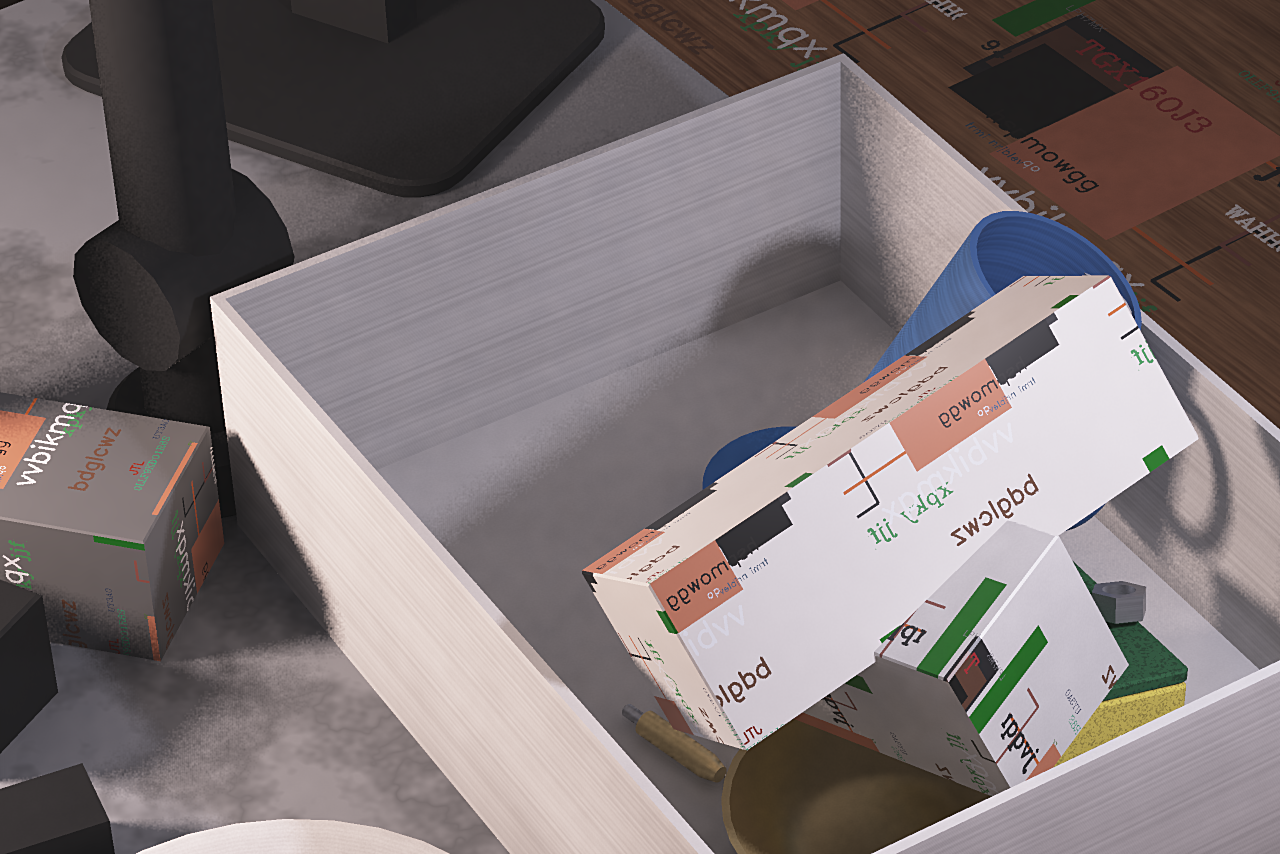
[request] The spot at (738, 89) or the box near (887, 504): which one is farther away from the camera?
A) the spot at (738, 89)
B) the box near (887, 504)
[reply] A
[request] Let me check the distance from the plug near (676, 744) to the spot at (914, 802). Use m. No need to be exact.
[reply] 0.1 m
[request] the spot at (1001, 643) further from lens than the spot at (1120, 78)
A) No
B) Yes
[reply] A
